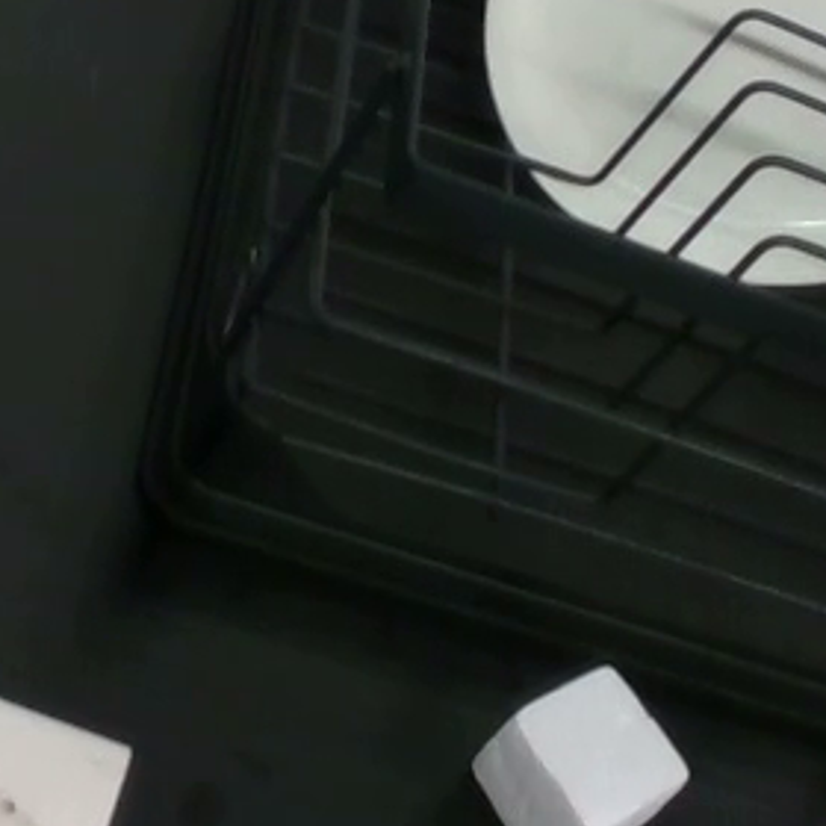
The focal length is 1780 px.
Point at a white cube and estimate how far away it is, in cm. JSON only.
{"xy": [579, 768], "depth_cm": 42.9}
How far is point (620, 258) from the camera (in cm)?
37.8
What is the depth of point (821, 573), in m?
0.524
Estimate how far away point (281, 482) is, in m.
0.454
